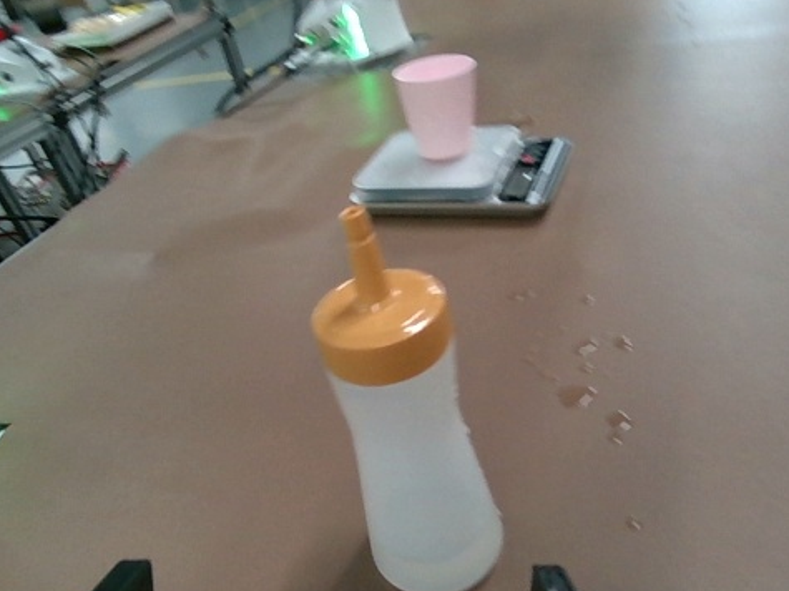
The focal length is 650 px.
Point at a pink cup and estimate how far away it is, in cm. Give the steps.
Pixel: (436, 83)
Opposite edges: (434, 55), (434, 160)
Size in pixels = 160 - 55 = 105 px
Actual size ≈ 10.1 cm
Distance from the camera = focal length * actual size / size in pixels = 650 * 10.1 / 105 = 62.5 cm
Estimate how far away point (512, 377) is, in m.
0.438
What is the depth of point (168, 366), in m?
0.528
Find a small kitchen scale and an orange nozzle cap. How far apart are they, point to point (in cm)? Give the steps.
Small kitchen scale: at (509, 175), depth ≈ 62.9 cm
Orange nozzle cap: at (382, 324), depth ≈ 23.8 cm
Offset across the image ≈ 19.8 cm
Depth offset = 62.9 - 23.8 = 39.1 cm
Distance = sqrt(offset across the image^2 + depth offset^2) = sqrt(19.8^2 + 39.1^2) = 43.8 cm
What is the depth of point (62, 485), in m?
0.441
